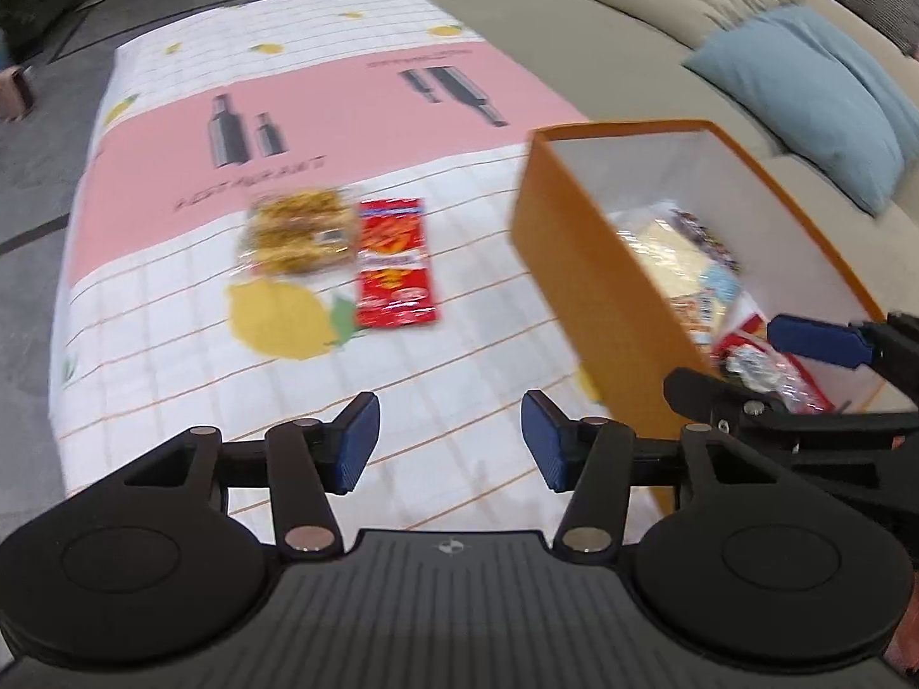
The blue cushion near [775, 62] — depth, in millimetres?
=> 581 millimetres.
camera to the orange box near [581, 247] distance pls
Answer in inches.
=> 12.1 inches.
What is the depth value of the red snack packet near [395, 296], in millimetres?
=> 360 millimetres.
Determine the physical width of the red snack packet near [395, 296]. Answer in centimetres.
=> 5.7 centimetres.
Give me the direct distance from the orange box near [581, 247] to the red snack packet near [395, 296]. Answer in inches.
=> 5.7 inches.
